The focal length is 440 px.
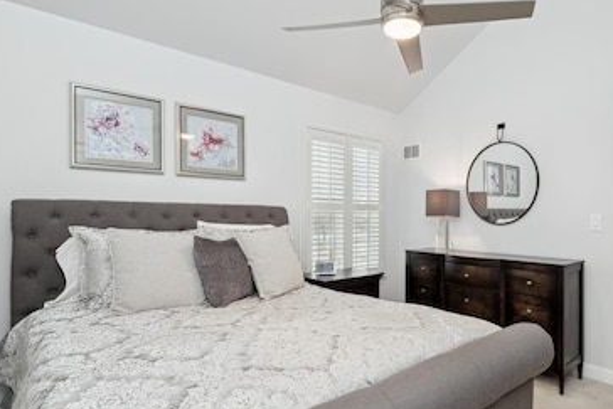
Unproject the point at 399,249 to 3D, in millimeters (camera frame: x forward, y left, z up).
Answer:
(4680, -1049, -500)

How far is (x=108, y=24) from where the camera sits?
3.12 metres

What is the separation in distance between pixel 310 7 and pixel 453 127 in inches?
70.6

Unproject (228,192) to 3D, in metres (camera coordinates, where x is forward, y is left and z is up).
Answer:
(3.62, 0.56, 0.08)

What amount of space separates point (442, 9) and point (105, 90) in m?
2.22

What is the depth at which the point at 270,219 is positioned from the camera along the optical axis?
366 cm

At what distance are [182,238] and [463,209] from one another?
2549 millimetres

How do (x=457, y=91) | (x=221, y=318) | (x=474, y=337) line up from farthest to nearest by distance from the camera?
(x=457, y=91), (x=221, y=318), (x=474, y=337)

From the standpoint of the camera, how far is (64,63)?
3.04 metres

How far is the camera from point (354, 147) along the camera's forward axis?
4.38 m

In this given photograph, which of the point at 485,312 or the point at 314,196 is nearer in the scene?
the point at 485,312

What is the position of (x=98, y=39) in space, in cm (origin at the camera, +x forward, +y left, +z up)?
(315, 125, 103)

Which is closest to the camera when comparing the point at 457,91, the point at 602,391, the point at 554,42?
the point at 602,391

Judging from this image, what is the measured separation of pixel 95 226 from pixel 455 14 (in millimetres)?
2387

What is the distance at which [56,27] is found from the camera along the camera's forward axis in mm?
3029

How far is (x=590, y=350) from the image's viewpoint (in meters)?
2.98

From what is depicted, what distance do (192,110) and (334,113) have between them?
1340 millimetres

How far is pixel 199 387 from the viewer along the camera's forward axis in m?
1.30

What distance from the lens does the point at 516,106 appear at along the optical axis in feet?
11.7

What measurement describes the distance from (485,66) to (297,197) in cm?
209

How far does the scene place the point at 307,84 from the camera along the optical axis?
13.1 feet

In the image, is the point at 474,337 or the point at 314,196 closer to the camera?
the point at 474,337

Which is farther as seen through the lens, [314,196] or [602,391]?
[314,196]
